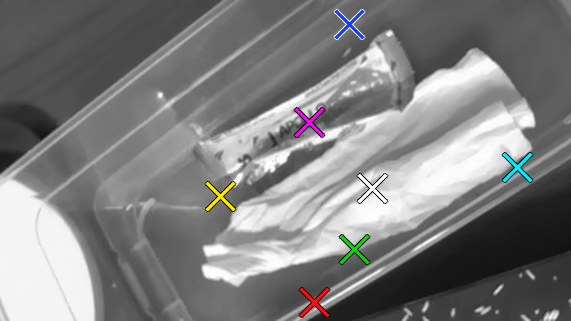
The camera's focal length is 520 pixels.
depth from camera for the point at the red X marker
The estimated depth of the point at the red X marker from the camera is 0.310 m.
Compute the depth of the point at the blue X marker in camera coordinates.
The estimated depth of the point at the blue X marker from the camera is 0.312 m.
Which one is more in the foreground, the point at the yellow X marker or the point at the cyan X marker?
Between the point at the yellow X marker and the point at the cyan X marker, the one more in the foreground is the point at the cyan X marker.
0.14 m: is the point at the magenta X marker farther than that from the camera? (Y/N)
Y
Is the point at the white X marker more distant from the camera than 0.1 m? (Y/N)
Y
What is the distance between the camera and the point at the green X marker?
The point at the green X marker has a depth from the camera of 0.286 m.
